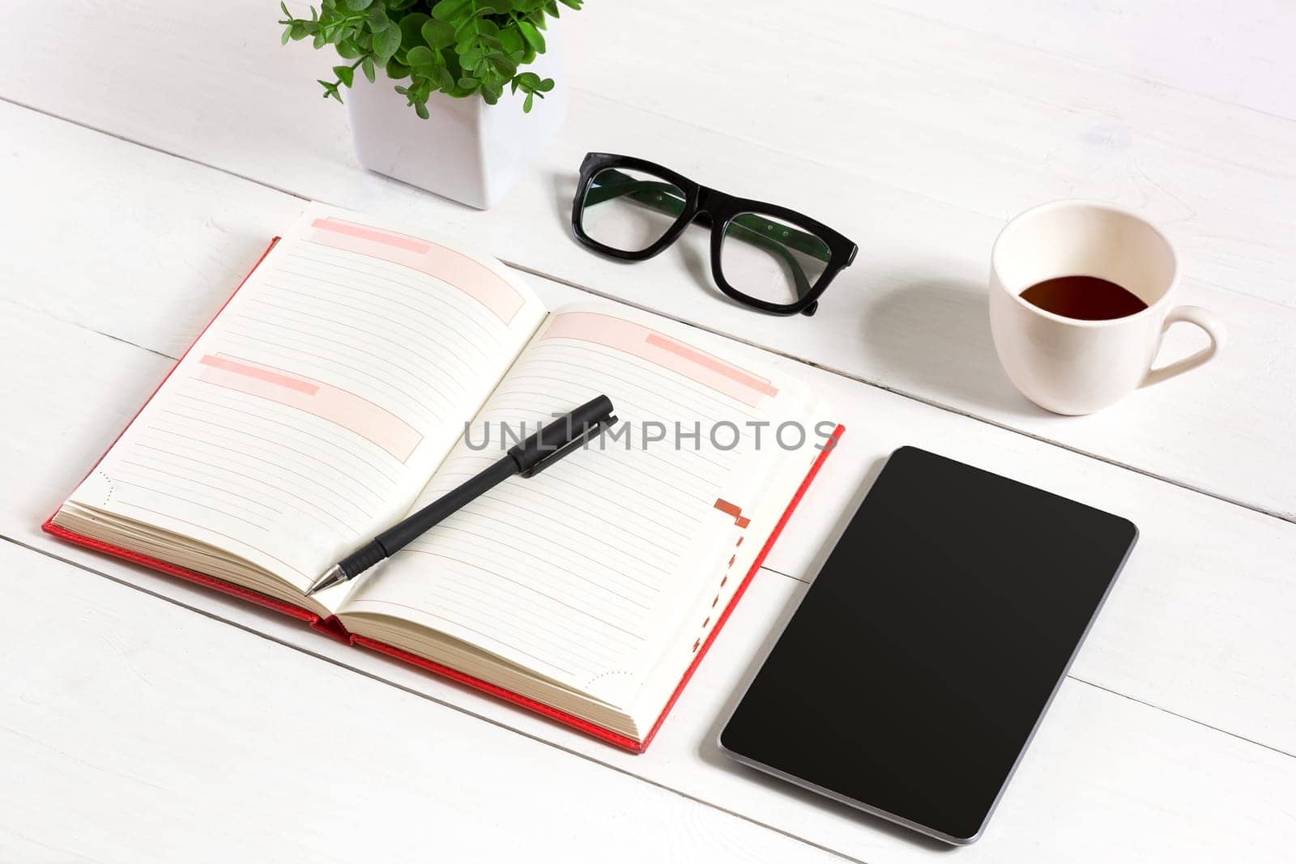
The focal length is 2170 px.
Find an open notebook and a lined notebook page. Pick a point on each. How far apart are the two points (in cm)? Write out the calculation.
Open notebook: pixel (395, 438), depth ≈ 93.1 cm
Lined notebook page: pixel (317, 395), depth ≈ 94.0 cm
Difference in the image plane ≈ 3.9 cm
Depth difference = 94.0 − 93.1 = 0.9 cm
Distance = √(difference in the image plane² + depth difference²) = √(3.9² + 0.9²) = 4.0 cm
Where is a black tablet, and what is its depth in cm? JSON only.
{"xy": [931, 645], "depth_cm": 89.3}
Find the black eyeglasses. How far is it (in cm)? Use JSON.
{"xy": [738, 228], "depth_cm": 105.2}
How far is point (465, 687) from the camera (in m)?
0.896
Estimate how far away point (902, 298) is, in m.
1.035
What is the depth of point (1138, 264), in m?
0.970
